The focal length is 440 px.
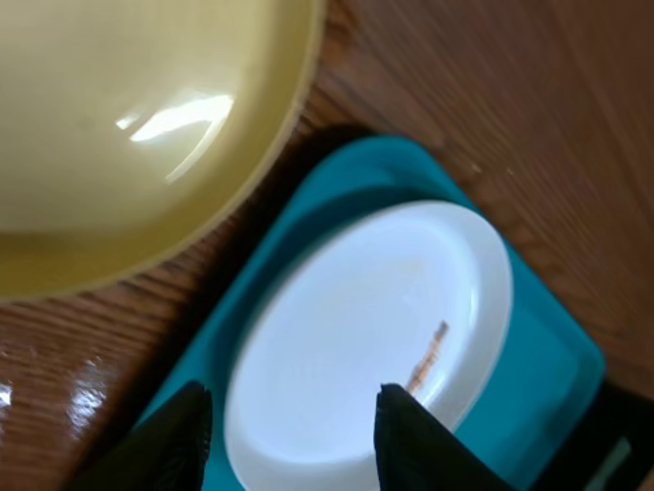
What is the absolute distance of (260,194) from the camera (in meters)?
0.187

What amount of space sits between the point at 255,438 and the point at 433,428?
18.0 cm

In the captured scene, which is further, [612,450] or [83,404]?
[612,450]

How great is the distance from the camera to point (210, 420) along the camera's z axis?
0.097 metres

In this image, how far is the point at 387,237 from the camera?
23.0cm

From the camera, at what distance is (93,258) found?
0.473 feet

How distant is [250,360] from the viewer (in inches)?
8.00

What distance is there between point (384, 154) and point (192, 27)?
10.0 centimetres

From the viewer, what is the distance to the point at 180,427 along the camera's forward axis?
0.070 metres

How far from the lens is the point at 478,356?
0.297m

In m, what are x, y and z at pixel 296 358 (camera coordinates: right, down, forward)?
(-0.016, 0.059, 0.231)

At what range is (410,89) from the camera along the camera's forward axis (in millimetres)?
214

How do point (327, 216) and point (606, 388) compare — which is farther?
point (606, 388)

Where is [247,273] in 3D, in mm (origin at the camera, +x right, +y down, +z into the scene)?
(-35, 12, 193)

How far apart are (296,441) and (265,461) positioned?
0.077ft

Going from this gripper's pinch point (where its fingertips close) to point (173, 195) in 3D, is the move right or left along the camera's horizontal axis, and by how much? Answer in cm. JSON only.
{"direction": "left", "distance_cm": 4.8}

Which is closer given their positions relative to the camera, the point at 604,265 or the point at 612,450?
the point at 604,265

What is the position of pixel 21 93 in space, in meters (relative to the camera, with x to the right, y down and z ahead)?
(-0.094, -0.047, 0.128)

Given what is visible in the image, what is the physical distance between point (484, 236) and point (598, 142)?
0.142m

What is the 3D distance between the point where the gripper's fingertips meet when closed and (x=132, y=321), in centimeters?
10.7

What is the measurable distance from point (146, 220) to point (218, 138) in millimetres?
40

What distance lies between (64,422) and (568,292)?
0.371 m

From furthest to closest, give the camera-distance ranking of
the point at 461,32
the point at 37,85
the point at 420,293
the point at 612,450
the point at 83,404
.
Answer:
1. the point at 612,450
2. the point at 420,293
3. the point at 461,32
4. the point at 83,404
5. the point at 37,85

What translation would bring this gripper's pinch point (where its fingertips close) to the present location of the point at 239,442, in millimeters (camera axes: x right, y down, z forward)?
(-35, 63, 120)

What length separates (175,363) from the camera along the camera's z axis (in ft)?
0.632

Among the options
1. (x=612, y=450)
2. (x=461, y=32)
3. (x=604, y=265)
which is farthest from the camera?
(x=612, y=450)

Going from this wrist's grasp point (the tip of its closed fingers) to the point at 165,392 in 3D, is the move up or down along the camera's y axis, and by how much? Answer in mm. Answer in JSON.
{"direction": "down", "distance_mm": 32}
